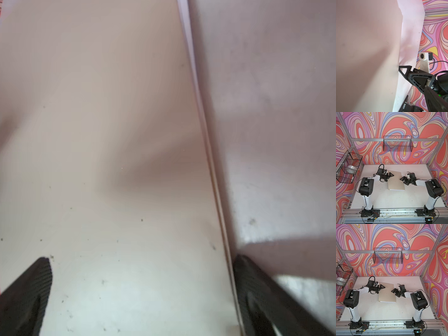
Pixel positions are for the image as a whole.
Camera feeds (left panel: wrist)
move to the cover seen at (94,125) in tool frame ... Left 3cm, up 4cm, forward 6cm
